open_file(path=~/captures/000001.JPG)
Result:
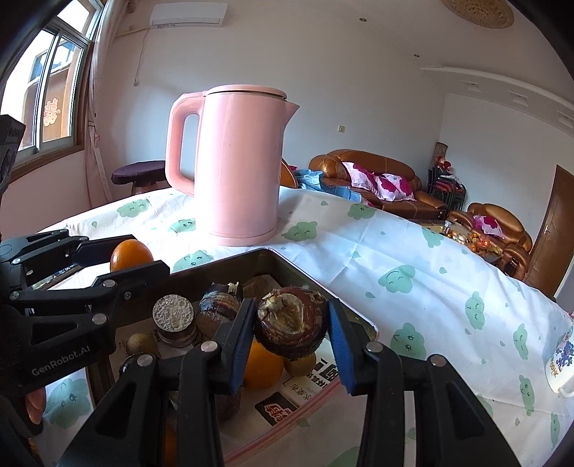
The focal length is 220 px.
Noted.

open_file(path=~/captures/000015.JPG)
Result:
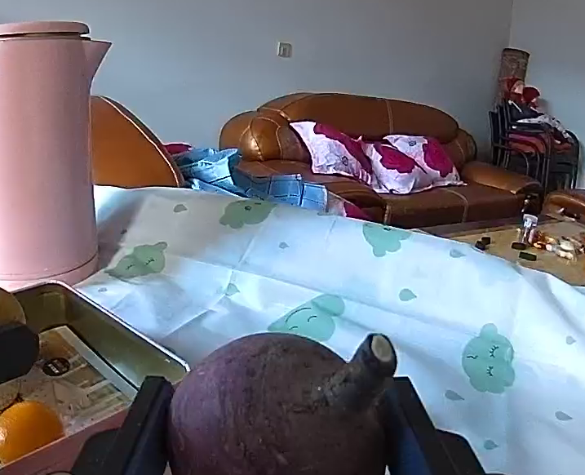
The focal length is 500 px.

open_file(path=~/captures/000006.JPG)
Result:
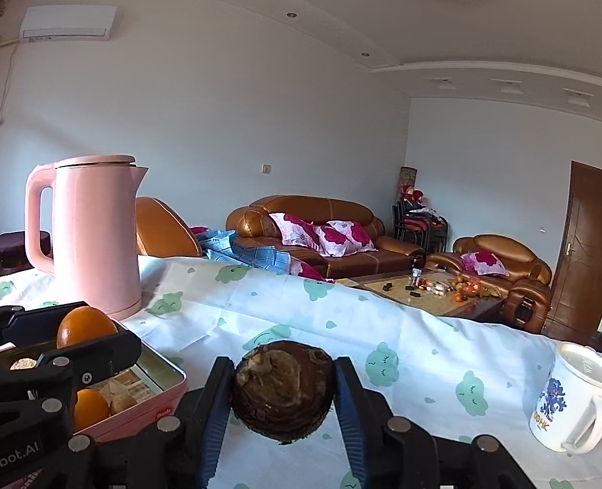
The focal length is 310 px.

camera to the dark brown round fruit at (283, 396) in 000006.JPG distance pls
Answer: Close to 9.3 centimetres.
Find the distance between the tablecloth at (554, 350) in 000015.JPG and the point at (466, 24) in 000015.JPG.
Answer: About 414.5 centimetres, straight-line.
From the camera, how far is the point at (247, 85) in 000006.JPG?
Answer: Maybe 269.0 centimetres.
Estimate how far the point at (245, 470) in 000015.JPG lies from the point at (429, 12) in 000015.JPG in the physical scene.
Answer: That's roughly 404.5 centimetres.
